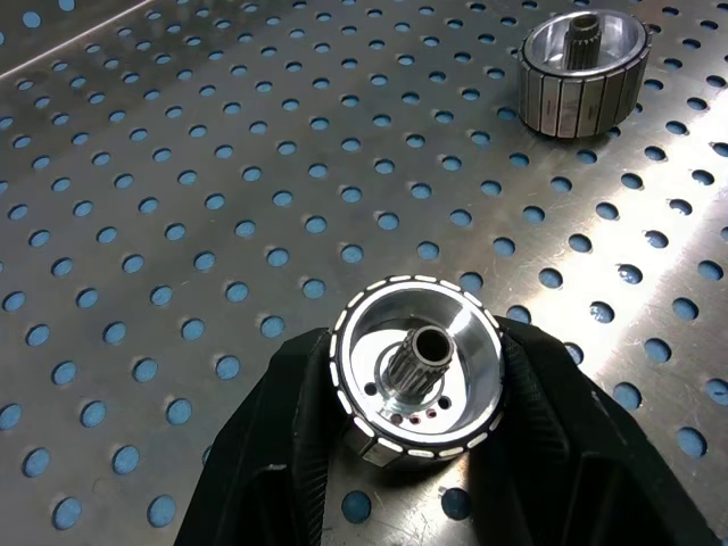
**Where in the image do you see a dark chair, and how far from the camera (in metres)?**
can't see any dark chair

